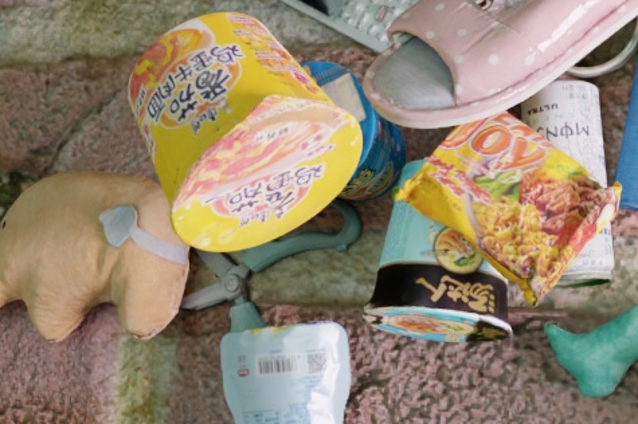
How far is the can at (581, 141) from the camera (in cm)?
89.8
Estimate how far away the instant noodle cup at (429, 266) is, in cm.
89.9
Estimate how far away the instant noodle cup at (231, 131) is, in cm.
82.4
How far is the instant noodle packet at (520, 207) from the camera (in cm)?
84.2
